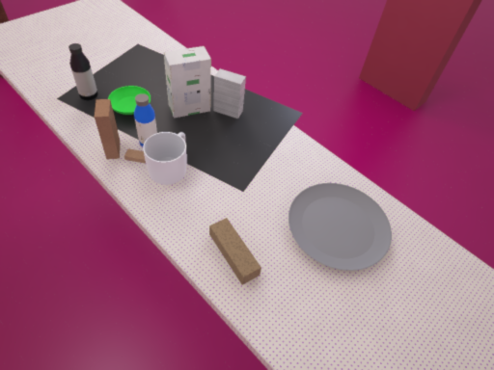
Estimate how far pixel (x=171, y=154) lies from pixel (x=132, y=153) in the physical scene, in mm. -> 92 millimeters
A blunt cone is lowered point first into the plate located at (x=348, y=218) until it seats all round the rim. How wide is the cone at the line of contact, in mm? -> 227 millimeters
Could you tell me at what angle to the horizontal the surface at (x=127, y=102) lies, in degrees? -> 1 degree
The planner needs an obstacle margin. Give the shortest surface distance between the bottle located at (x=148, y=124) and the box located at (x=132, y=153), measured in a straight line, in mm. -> 23 millimeters
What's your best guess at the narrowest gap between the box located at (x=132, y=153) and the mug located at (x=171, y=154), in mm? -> 10 millimeters
